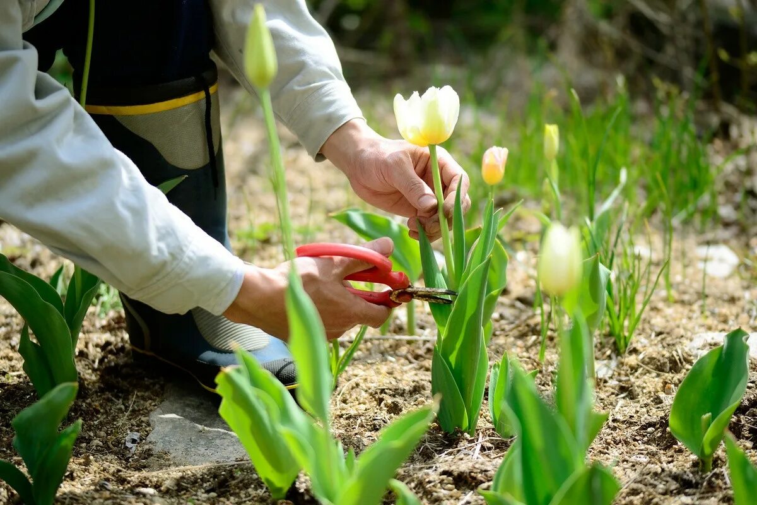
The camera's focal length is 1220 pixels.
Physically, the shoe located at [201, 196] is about 0.35m in length.
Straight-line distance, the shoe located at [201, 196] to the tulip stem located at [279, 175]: 0.42m.
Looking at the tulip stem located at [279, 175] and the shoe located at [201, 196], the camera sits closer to the tulip stem.
